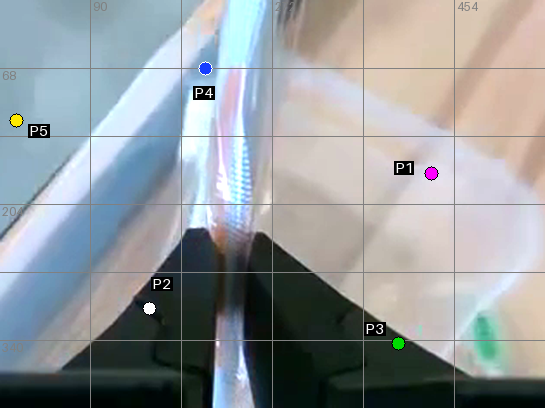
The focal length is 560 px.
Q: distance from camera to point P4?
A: 21.9 cm.
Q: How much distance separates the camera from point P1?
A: 27.8 cm.
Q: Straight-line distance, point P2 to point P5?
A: 128.2 cm.
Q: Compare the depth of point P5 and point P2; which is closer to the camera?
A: Point P2.
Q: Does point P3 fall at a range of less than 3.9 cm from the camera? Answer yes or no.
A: No.
